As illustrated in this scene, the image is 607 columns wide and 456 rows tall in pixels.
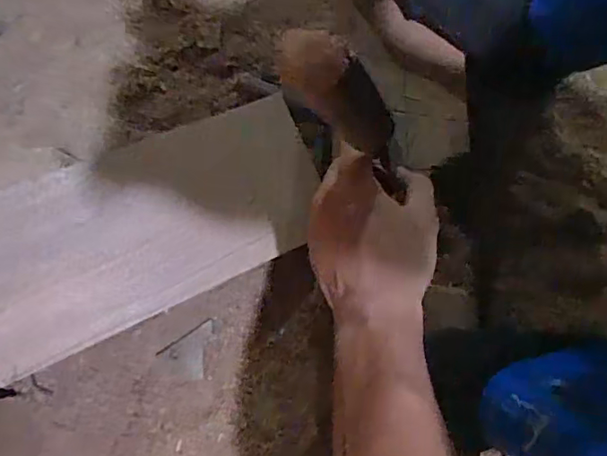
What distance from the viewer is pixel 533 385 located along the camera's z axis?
331 millimetres

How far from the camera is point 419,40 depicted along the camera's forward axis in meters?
0.490

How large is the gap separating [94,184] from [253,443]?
10.47 inches

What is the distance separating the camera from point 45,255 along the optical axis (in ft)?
1.476

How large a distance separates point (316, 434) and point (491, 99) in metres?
0.358

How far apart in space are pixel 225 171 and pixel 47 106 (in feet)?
0.836

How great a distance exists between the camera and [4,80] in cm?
63.7

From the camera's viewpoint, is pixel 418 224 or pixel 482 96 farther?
pixel 482 96

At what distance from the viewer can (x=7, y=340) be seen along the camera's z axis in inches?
17.08

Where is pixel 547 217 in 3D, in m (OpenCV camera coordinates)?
(0.243, -0.011, 0.515)

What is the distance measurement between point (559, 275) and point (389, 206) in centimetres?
27.3

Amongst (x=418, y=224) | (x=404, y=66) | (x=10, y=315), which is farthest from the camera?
(x=404, y=66)

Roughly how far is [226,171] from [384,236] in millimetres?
206

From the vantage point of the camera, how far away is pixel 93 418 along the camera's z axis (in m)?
0.529

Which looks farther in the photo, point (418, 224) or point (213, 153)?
point (213, 153)

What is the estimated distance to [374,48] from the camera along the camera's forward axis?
484 millimetres

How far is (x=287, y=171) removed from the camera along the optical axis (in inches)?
19.14

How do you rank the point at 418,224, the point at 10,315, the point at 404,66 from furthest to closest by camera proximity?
the point at 404,66, the point at 10,315, the point at 418,224

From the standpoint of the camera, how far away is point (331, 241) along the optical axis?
31.8 cm

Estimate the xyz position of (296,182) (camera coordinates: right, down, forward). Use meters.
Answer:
(-0.005, -0.040, 0.487)

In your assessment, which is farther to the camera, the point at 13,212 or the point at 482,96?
the point at 482,96

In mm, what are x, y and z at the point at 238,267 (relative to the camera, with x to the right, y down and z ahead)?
(-56, 35, 488)

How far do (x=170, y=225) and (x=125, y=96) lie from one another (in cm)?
20.3
